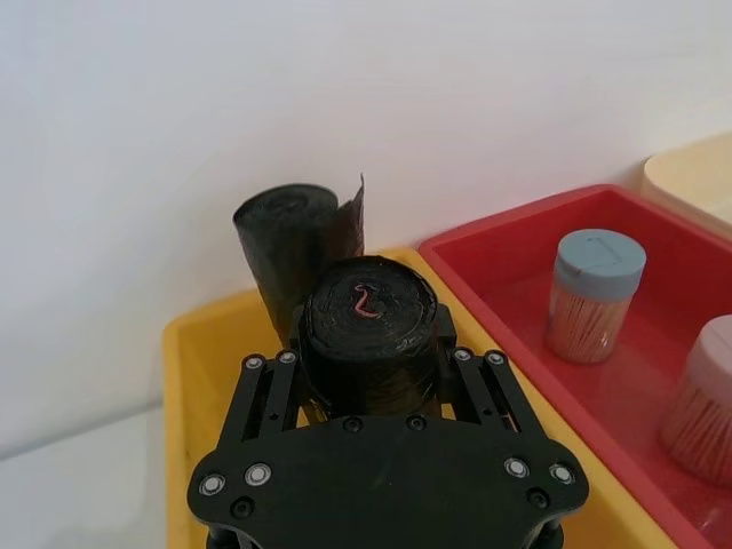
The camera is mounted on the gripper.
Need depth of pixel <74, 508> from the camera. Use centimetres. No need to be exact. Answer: Somewhere near 29 cm.
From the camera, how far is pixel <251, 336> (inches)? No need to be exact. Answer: The camera is 13 in from pixel <251, 336>.
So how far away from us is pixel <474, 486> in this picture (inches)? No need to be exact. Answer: Close to 4 in.
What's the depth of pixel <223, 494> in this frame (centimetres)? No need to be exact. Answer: Maybe 10 cm.
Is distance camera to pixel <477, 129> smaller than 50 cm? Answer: yes
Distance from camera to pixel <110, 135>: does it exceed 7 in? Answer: yes
